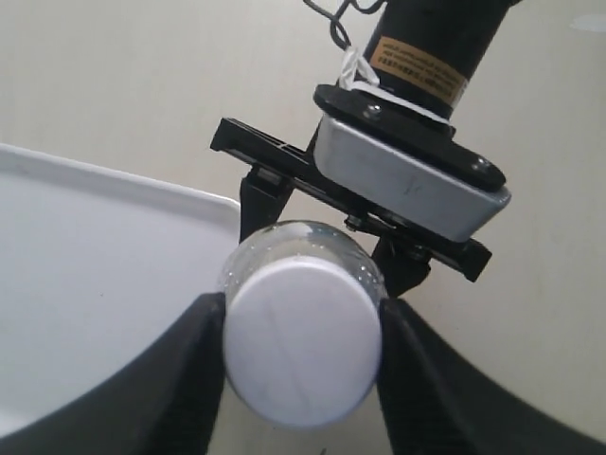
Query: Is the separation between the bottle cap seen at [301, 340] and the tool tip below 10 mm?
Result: no
